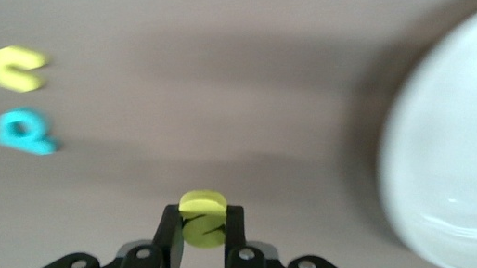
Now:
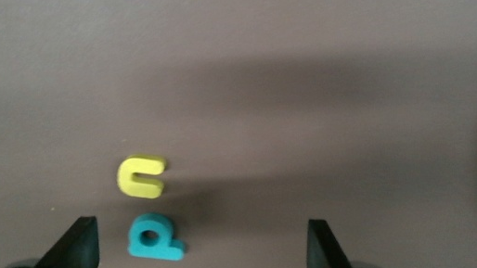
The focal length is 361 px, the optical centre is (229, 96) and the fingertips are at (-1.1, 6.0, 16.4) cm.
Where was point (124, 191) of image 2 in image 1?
out of view
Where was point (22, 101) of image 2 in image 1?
out of view
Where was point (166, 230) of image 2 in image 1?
[41, 125]
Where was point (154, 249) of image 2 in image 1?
[20, 141]
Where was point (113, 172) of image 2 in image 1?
out of view
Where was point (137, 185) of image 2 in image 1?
[9, 76]
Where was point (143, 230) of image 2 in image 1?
[13, 121]
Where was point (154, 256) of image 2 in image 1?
[18, 146]
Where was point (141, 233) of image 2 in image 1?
[9, 123]
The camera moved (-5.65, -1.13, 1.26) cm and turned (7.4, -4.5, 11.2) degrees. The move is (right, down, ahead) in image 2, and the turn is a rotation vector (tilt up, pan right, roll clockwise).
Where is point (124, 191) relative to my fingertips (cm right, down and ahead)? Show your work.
Match in image 1: out of view, so can't triangulate
Depth by eye ≈ 20.2 cm
Right of the camera = (x - centre x) * depth / focal length = (124 - 229) * 20.2 / 361 = -5.9 cm
Down from the camera = (y - centre y) * depth / focal length = (191 - 96) * 20.2 / 361 = 5.3 cm
Offset = (right, down, depth) - fingertips = (-5.9, 5.3, 20.2) - (-1.1, 6.0, 16.4) = (-4.8, -0.7, 3.8) cm
Would the fingertips close on that exact spot? no
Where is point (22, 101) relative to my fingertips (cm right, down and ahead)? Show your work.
Match in image 1: out of view, so can't triangulate
Depth by eye ≈ 20.0 cm
Right of the camera = (x - centre x) * depth / focal length = (22 - 229) * 20.0 / 361 = -11.5 cm
Down from the camera = (y - centre y) * depth / focal length = (101 - 96) * 20.0 / 361 = 0.3 cm
Offset = (right, down, depth) - fingertips = (-11.5, 0.3, 20.0) - (-1.1, 6.0, 16.4) = (-10.4, -5.7, 3.6) cm
Would the fingertips close on that exact spot? no
